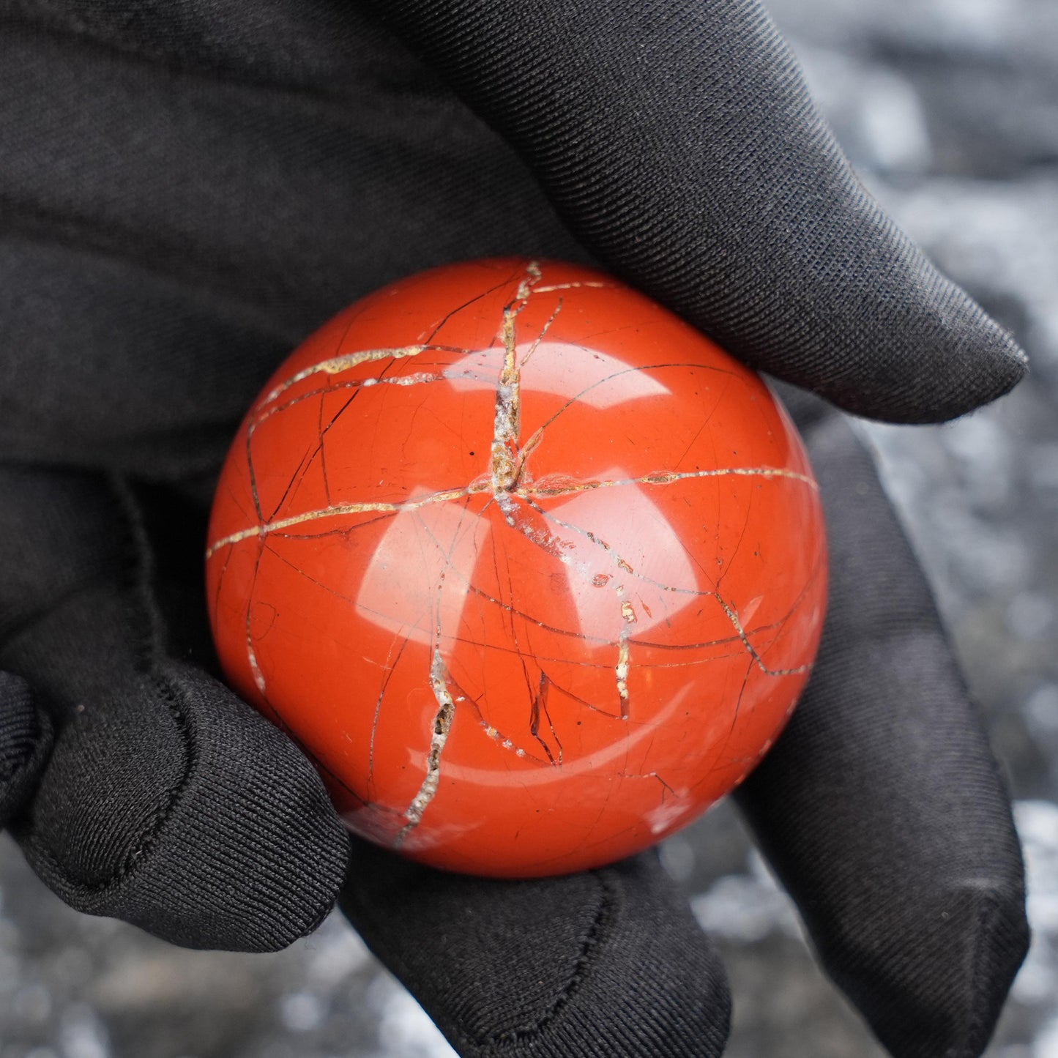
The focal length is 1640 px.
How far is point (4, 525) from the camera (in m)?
0.174
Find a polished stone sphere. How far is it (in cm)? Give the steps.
Position in the image: (520, 568)
Edge pixels: (278, 370), (753, 763)
Size in the image = √((753 - 278)² + (763 - 370)²) = 617 px
True size ≈ 5.4 cm
Depth = focal length × true size / size in the image = 1640 × 5.4 / 617 = 14.4 cm
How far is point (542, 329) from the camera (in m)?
0.147
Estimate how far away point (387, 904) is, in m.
0.164
